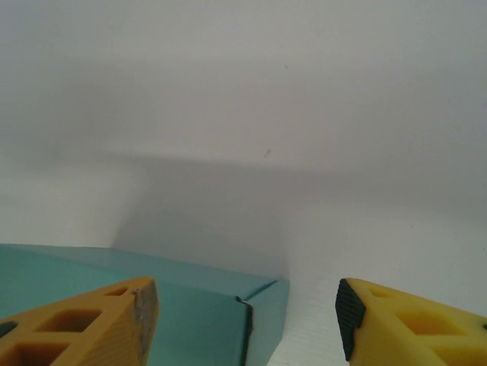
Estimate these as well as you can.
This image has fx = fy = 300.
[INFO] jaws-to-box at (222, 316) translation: Left by 1.0 cm, then down by 2.6 cm, then forward by 1.4 cm
